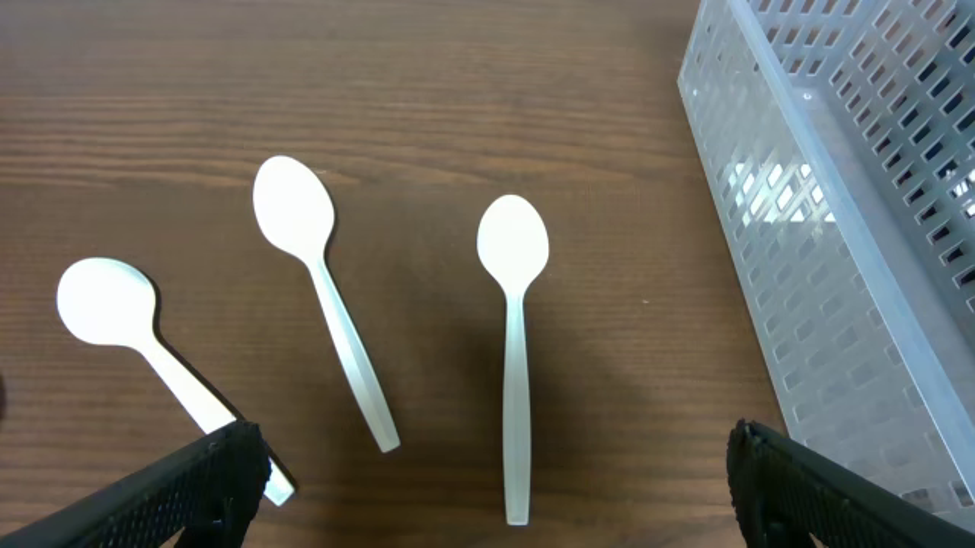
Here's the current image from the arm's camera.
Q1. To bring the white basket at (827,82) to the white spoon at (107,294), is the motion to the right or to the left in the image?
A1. left

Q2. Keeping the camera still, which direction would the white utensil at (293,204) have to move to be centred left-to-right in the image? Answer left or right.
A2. right

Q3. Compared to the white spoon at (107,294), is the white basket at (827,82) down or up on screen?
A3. up

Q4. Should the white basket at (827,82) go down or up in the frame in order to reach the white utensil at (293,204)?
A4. down

